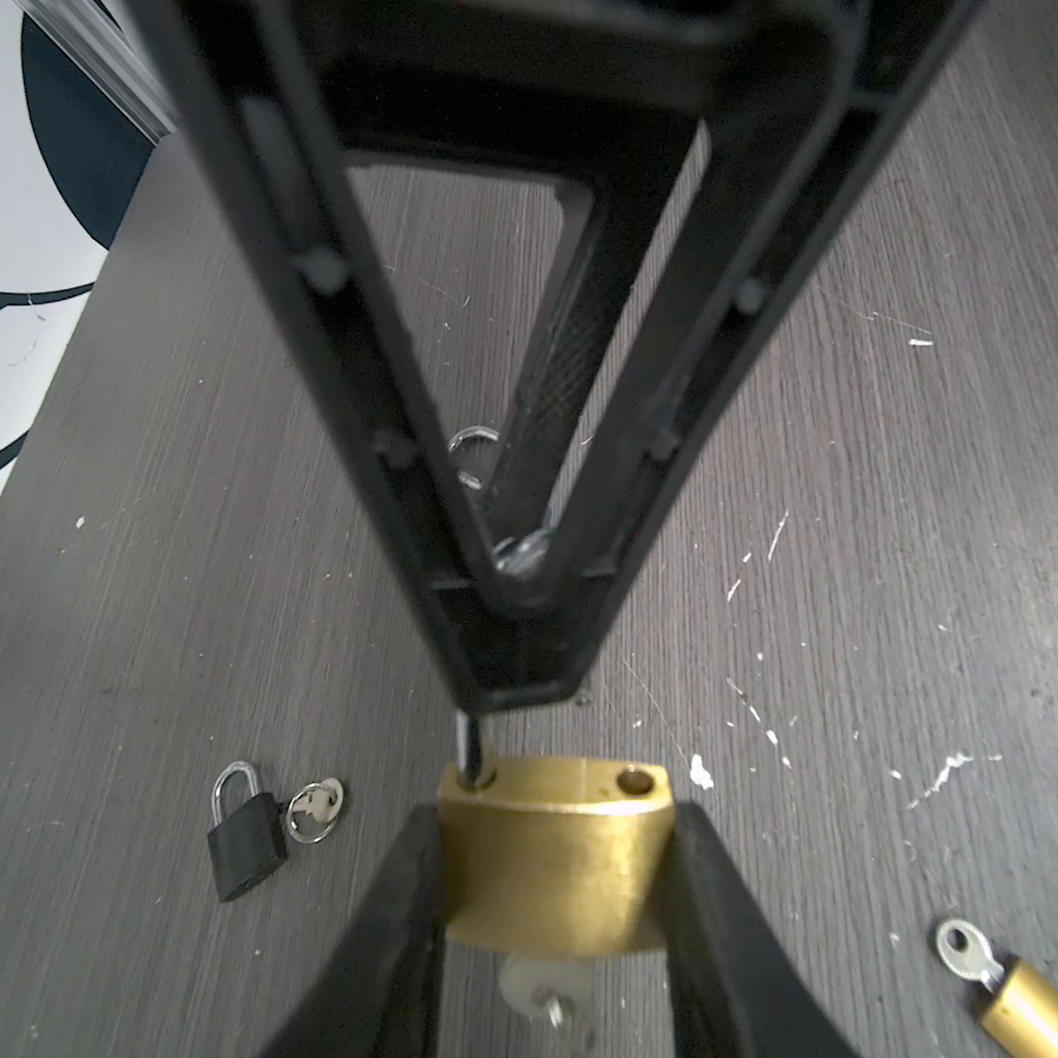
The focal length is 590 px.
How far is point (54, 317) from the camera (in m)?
0.54
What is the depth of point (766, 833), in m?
0.20
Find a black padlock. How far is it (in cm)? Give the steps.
Pixel: (244, 839)
Endpoints: (232, 763), (254, 886)
Apparent span = sqrt((254 - 232)**2 + (886 - 763)**2) = 125 px
True span ~ 5.7 cm
Distance from the camera = focal length * true span / apparent span = 590 * 5.7 / 125 = 26.9 cm
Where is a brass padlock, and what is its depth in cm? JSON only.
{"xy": [556, 835], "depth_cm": 8.5}
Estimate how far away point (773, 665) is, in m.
0.22
